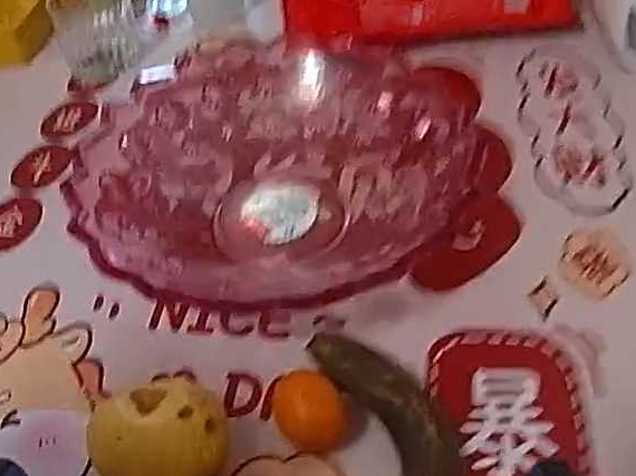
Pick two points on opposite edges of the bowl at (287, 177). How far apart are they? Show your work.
Real span ~ 26.2 cm
Edge pixels: (71, 169), (474, 185)
Span in pixels = sqrt((474 - 71)**2 + (185 - 169)**2) = 403 px
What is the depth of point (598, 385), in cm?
36.8
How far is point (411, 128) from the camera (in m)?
0.473
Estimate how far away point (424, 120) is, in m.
0.463
